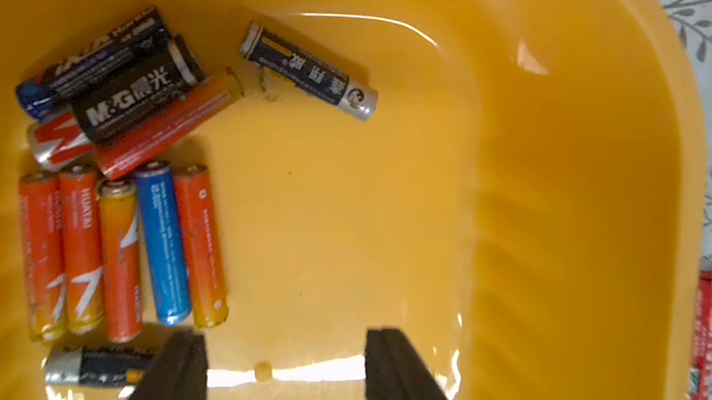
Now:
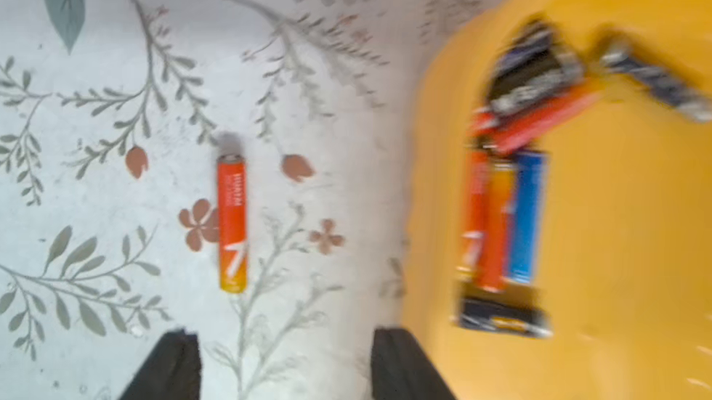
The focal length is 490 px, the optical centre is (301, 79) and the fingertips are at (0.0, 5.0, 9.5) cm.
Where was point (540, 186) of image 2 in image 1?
[172, 207]
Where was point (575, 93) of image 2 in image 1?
[196, 95]
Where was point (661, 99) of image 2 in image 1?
[319, 93]
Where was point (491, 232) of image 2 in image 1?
[110, 271]
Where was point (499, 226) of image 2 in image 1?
[120, 263]
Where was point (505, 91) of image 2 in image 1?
[96, 102]
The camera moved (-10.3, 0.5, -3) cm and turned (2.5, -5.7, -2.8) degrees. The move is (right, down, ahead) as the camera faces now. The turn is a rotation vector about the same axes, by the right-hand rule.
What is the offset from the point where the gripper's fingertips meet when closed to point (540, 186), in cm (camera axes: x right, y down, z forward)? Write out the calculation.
In image 1: (172, 207)
Lens distortion: small
Corrected for the turn = (172, 207) rotated by (-2.5, 5.7, 2.8) degrees = (215, 222)
Shift in x = 215 - 540 = -325 px
Pixels from centre = 215 - 301 = -86 px
Depth = (focal length * move right - pixels from centre * move ahead) / shift = (490 * (-10.3) - (-86) * (-3)) / (-325) = (-5047 - 258) / (-325) = -5305 / (-325) = 16.3 cm
Right of the camera ≈ 8.0 cm
Down from the camera ≈ 3.3 cm
From the fingertips = (right, down, depth) - fingertips = (8.0, 3.3, 16.3) - (0.0, 5.0, 9.5) = (8.0, -1.7, 6.8) cm
Is that point where the fingertips would close? no
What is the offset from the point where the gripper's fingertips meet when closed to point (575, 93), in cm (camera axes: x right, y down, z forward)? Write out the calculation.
In image 1: (196, 95)
Lens distortion: small
Corrected for the turn = (196, 95) rotated by (-2.5, 5.7, 2.8) degrees = (245, 112)
Shift in x = 245 - 575 = -330 px
Pixels from centre = 245 - 301 = -56 px
Depth = (focal length * move right - pixels from centre * move ahead) / shift = (490 * (-10.3) - (-56) * (-3)) / (-330) = (-5047 - 168) / (-330) = -5215 / (-330) = 15.8 cm
Right of the camera = (x - centre x) * depth / focal length = (575 - 301) * 15.8 / 490 = 8.8 cm
Down from the camera = (y - centre y) * depth / focal length = (93 - 79) * 15.8 / 490 = 0.5 cm
From the fingertips = (right, down, depth) - fingertips = (8.8, 0.5, 15.8) - (0.0, 5.0, 9.5) = (8.8, -4.5, 6.3) cm
Is that point where the fingertips would close? no
